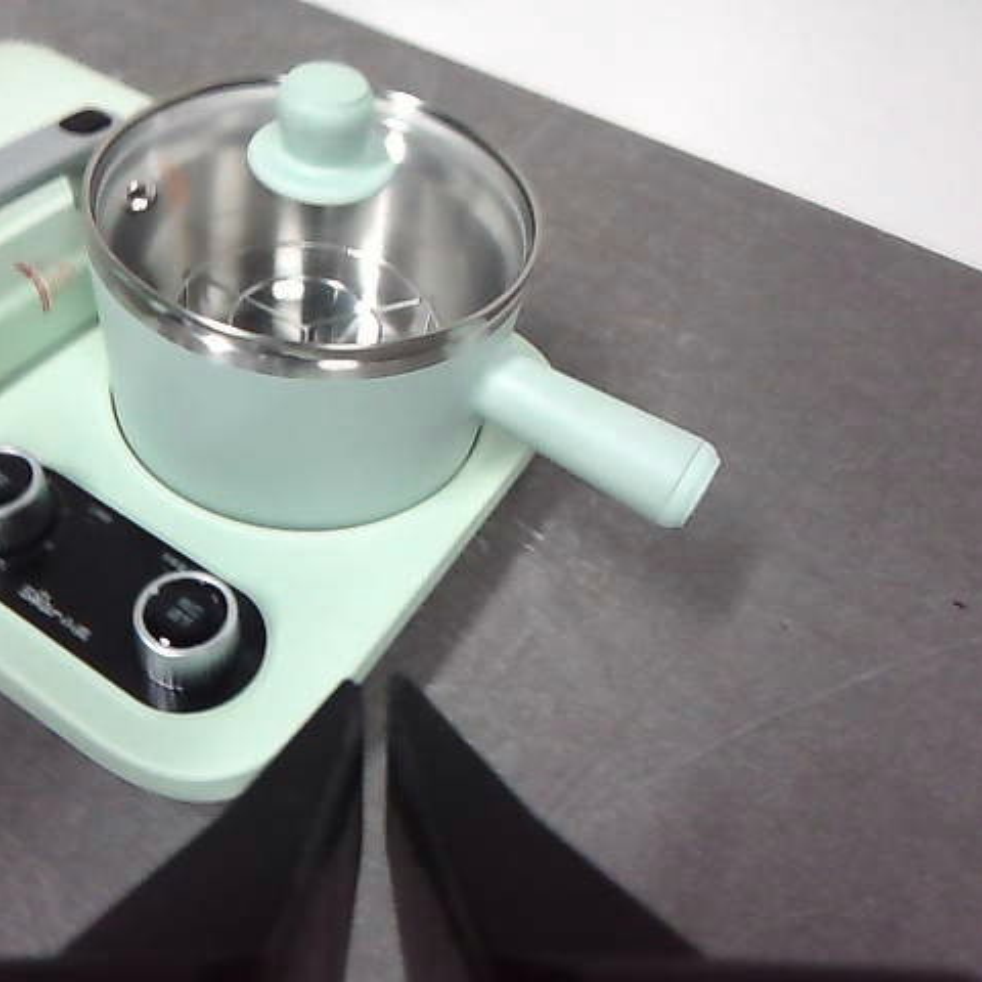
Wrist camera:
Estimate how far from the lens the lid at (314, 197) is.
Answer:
Looks like 29.9 cm.
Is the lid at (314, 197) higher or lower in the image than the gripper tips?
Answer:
The lid at (314, 197) is higher in the image.
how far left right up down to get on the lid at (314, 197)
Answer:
About 1.9 cm to the left and 5.2 cm up.
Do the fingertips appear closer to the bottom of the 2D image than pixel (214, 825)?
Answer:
No.
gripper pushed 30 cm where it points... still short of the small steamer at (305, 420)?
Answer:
No.
